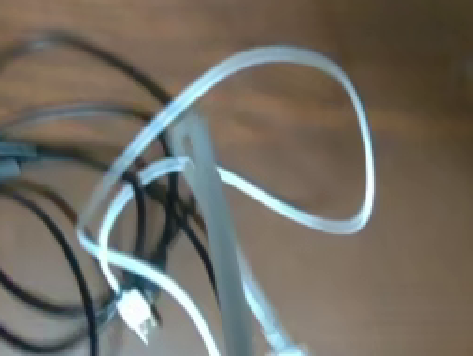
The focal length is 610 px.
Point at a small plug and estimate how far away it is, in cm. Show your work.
Position in the image: (133, 306)
Edges: (122, 292), (152, 333)
Size in pixels = sqrt((152 - 122)^2 + (333 - 292)^2) = 51 px
Actual size ≈ 2.8 cm
Distance from the camera = focal length * actual size / size in pixels = 610 * 2.8 / 51 = 33.5 cm
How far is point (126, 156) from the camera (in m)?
0.34
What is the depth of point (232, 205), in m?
0.34
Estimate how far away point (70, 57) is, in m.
0.34
